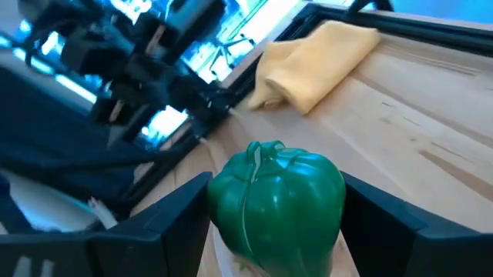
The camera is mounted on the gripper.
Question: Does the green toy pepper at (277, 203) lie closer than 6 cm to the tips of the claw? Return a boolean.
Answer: True

